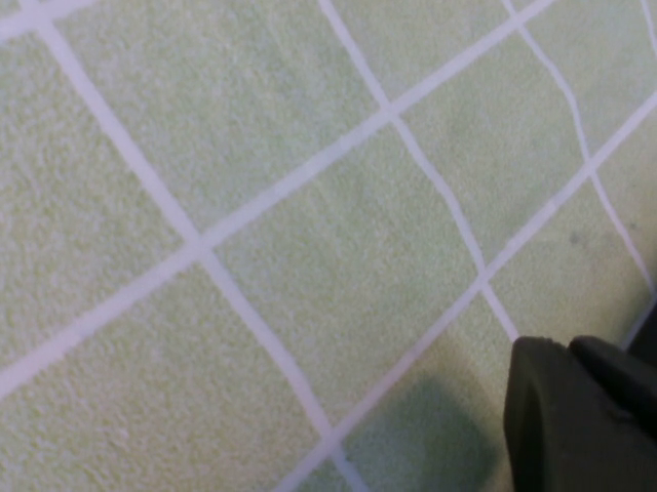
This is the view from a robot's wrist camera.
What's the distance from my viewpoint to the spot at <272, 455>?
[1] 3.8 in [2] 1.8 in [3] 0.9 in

[1] 3.8 in

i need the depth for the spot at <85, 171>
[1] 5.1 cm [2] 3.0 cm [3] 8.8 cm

[3] 8.8 cm

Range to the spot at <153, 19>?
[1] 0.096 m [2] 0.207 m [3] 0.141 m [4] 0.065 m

[1] 0.096 m

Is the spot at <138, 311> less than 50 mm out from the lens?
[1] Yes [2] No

[2] No

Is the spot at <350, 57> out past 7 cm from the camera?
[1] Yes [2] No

[1] Yes

